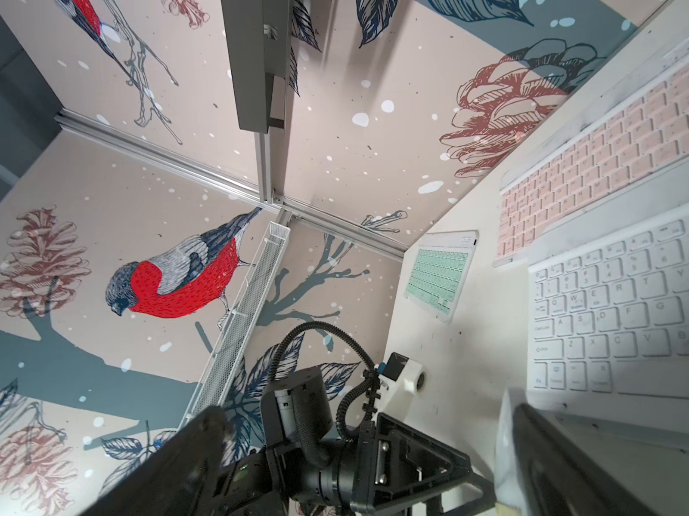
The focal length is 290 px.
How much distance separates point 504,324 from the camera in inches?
13.37

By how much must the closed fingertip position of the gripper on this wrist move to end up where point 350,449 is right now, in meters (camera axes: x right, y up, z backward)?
(-0.001, -0.125, -0.190)

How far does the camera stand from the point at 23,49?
0.654 m

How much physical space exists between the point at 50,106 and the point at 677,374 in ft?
3.752

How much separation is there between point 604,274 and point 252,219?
772mm

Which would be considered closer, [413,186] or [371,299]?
[413,186]

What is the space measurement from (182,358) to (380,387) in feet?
1.769

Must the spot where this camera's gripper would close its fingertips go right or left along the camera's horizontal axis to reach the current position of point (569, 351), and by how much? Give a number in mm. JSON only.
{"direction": "right", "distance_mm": 164}

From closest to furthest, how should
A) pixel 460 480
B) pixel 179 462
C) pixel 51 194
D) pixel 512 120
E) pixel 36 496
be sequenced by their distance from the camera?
pixel 179 462 → pixel 460 480 → pixel 512 120 → pixel 36 496 → pixel 51 194

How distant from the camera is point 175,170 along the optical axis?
0.810m

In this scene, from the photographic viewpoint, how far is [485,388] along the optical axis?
0.337m

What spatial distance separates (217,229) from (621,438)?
32.38 inches

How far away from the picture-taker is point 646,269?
0.175m

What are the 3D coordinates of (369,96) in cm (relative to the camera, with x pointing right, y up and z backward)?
(4.6, 26.0, -49.5)

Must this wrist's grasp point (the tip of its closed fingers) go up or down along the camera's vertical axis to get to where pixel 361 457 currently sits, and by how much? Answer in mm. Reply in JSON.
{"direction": "down", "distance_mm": 109}

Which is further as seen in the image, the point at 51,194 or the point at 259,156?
the point at 51,194

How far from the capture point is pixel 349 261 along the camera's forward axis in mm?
844

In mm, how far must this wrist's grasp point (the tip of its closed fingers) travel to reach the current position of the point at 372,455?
170

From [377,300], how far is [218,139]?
55.2cm

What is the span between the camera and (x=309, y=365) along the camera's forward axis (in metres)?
0.739

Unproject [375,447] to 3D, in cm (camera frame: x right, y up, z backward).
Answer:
(2.6, -14.4, -23.6)

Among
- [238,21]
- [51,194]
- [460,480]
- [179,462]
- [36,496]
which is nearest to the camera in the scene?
[179,462]

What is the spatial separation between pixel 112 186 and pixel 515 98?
2.981 feet

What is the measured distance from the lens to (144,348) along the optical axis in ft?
2.238

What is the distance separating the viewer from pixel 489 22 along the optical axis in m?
0.351

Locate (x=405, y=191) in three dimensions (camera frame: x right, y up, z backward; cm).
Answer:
(14.3, 14.5, -66.2)

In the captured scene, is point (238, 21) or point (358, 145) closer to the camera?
point (238, 21)
